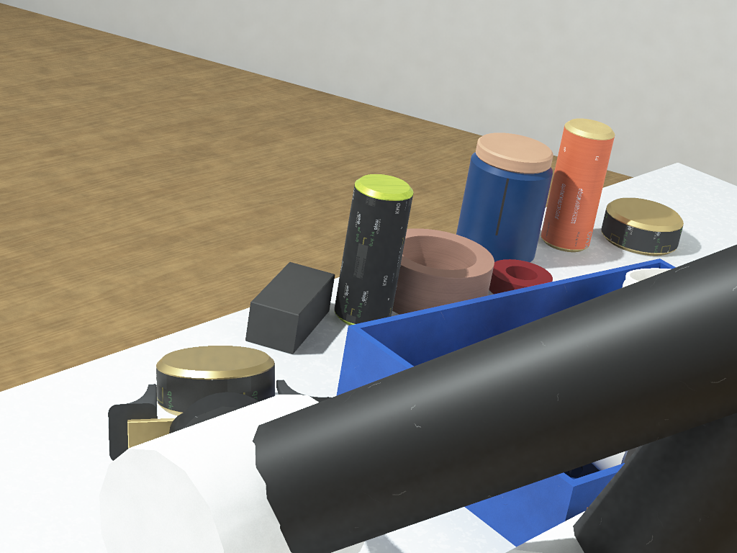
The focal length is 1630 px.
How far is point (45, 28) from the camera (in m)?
5.087
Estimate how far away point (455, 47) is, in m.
4.746
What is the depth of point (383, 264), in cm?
146.0
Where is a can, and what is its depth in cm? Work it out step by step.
Location: (577, 184)
Endpoints: (562, 250), (592, 119)
Span in pixels = √((592 − 562)² + (250 − 119)²) = 134 px
Physical span ≈ 14.0 cm
Depth = focal length × physical span / span in pixels = 1630 × 14.0 / 134 = 170.3 cm
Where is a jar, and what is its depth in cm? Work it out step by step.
Location: (507, 195)
Endpoints: (465, 189), (545, 206)
Span in pixels = √((545 − 465)² + (206 − 189)²) = 82 px
Physical span ≈ 8.3 cm
Depth = focal length × physical span / span in pixels = 1630 × 8.3 / 82 = 165.0 cm
